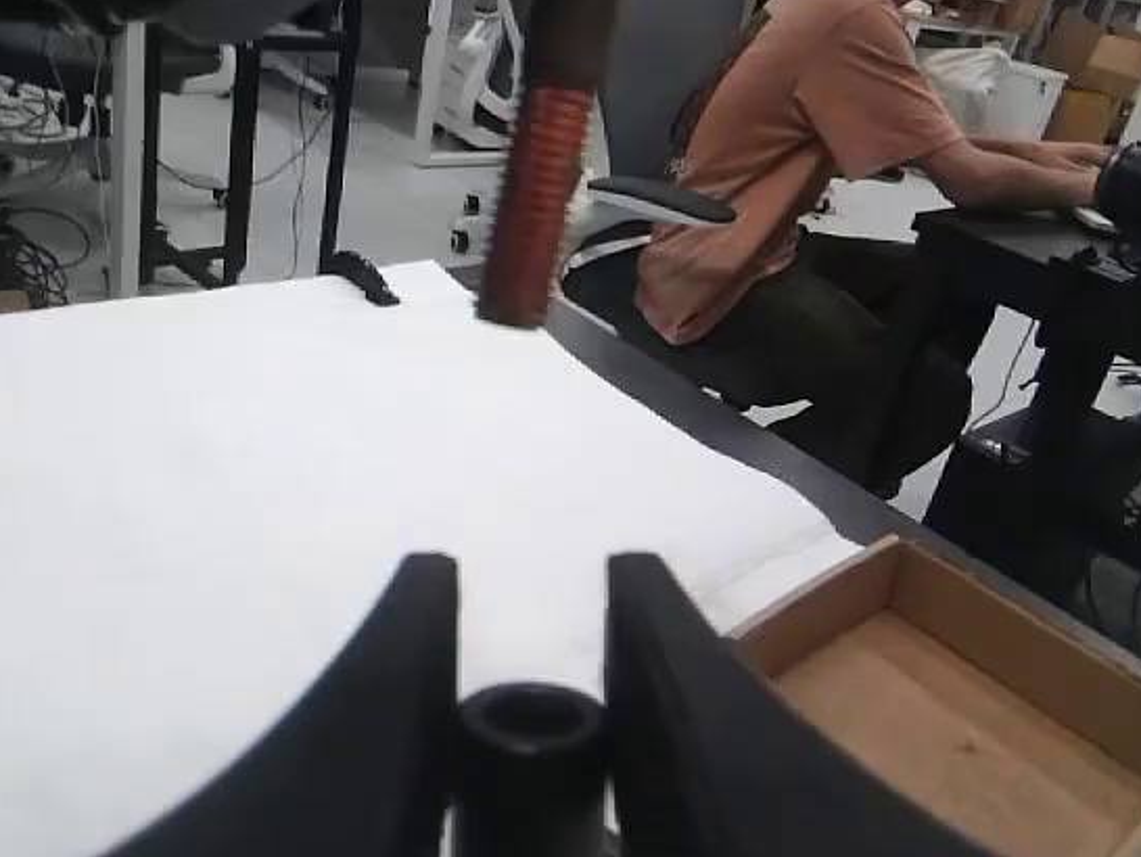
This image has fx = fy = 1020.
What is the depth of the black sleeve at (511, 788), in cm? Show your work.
Real size ~ 1.5 cm
Edges: (456, 788), (604, 788)
Size in the image = 604 - 456 = 148 px
Depth = focal length * real size / size in the image = 1020 * 1.5 / 148 = 10.3 cm
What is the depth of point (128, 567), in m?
0.457
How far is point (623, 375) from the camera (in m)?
0.736
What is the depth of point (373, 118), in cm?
412.8
